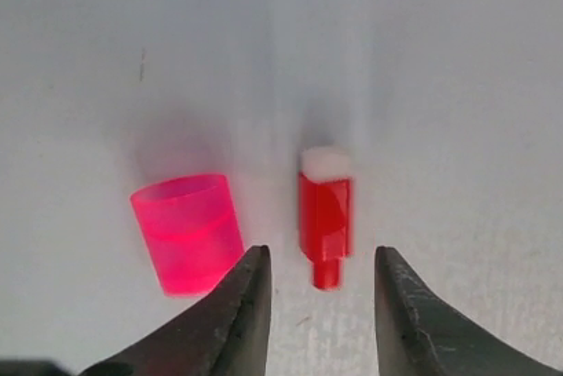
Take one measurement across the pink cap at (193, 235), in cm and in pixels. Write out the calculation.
Real size ≈ 2.5 cm
Edges: (148, 247), (237, 224)
Size in pixels = √((237 − 148)² + (247 − 224)²) = 92 px
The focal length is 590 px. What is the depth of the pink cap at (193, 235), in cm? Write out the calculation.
Distance = focal length × real size ÷ size in pixels = 590 × 2.5 ÷ 92 = 16.0 cm
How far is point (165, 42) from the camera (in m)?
0.155
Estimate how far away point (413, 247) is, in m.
0.180
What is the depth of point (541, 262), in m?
0.183
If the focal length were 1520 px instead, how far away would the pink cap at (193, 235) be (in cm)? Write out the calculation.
Distance = focal length × real size ÷ size in pixels = 1520 × 2.5 ÷ 92 = 41.3 cm
